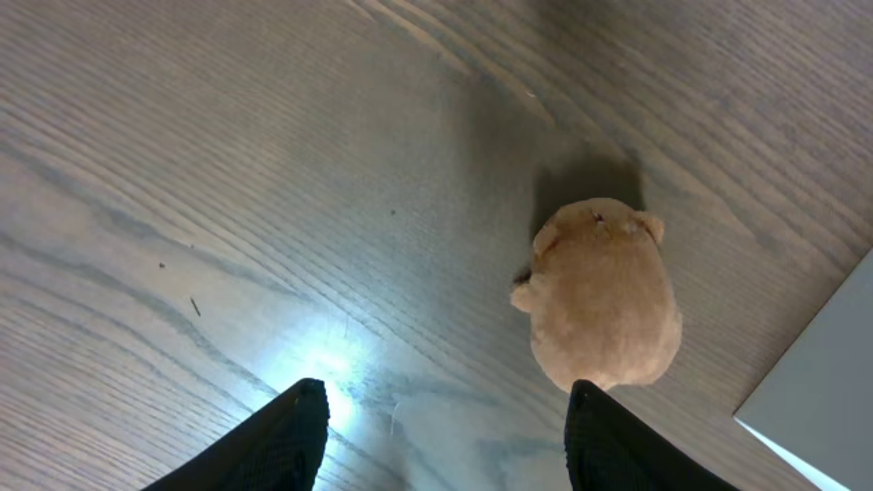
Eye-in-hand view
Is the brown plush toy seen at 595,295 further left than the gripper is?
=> No.
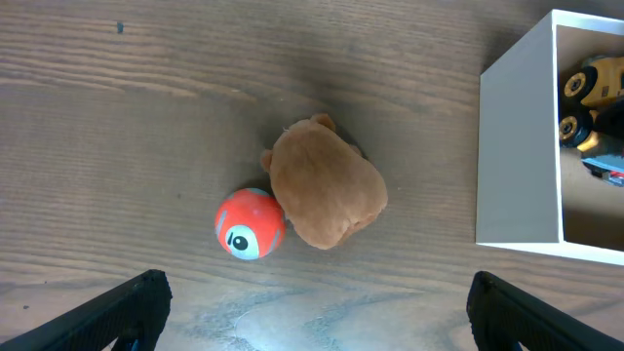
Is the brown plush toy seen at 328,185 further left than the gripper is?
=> No.
